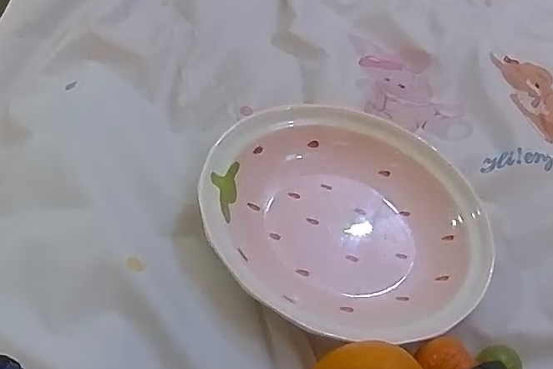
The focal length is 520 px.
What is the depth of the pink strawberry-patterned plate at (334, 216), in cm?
33.4
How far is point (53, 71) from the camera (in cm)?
38.5
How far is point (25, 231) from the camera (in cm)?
28.9
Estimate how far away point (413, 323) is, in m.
0.282
